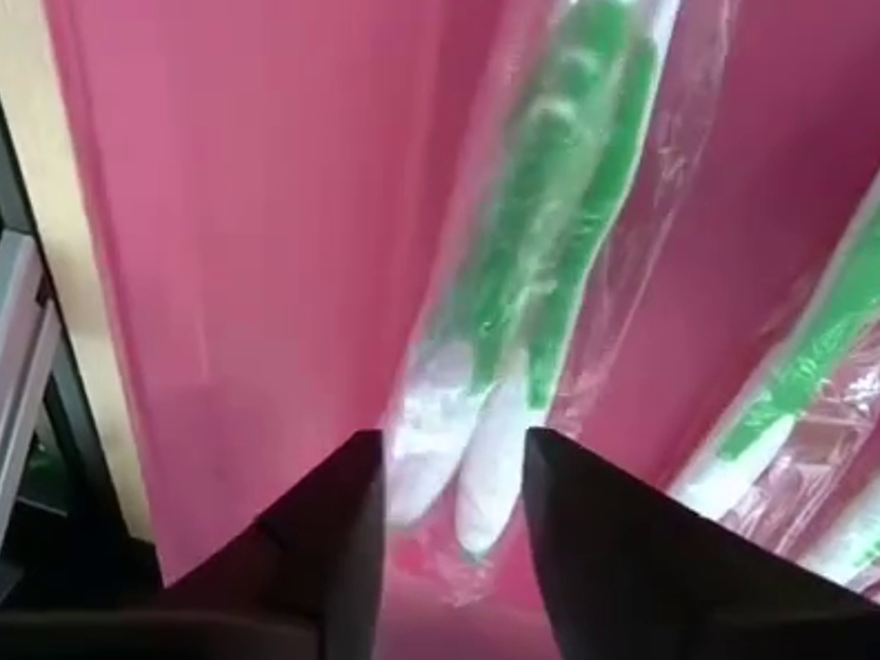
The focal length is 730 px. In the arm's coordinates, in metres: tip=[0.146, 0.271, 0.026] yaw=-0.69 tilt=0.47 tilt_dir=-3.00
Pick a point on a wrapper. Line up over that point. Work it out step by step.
Wrapper: at (554, 234)
Going straight down, the gripper lands at: (499, 381)
Error right in the image ≈ 0.005 m
Error up in the image ≈ 0.029 m
Image right, in the arm's axes = (cos(yaw), sin(yaw)) = (cos(-0.69), sin(-0.69)) = (0.771, -0.637)
Image up, in the arm's axes = (-sin(yaw), cos(yaw)) = (0.637, 0.771)
Move = error right × image right + error up × image up = 0.005 × (0.771, -0.637) + 0.029 × (0.637, 0.771) = (0.022, 0.019) m
Target = tip + move = (0.146, 0.271) + (0.022, 0.019) = (0.168, 0.290) m
Length of the move = √(0.022² + 0.019²) = 0.029 m
Already lined up (within 0.02 m)? 0.029 ≥ 0.02, so no
